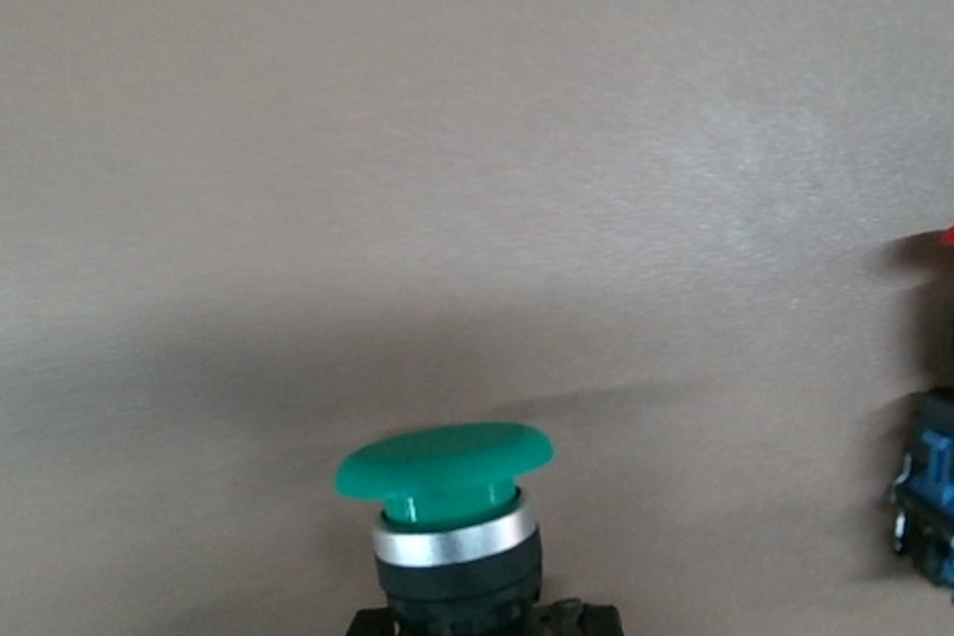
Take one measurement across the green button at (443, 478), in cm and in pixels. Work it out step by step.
Physical size ≈ 3.6 cm
Opposite edges: (348, 496), (551, 458)
Apparent size = √((551 - 348)² + (496 - 458)²) = 207 px
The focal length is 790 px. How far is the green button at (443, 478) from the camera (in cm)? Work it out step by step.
Distance from the camera = focal length · physical size / apparent size = 790 · 3.6 / 207 = 13.7 cm
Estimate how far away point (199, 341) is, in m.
0.172
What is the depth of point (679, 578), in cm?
18.0
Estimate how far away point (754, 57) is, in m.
0.169
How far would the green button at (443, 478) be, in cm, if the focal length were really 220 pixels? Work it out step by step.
Distance from the camera = focal length · physical size / apparent size = 220 · 3.6 / 207 = 3.8 cm
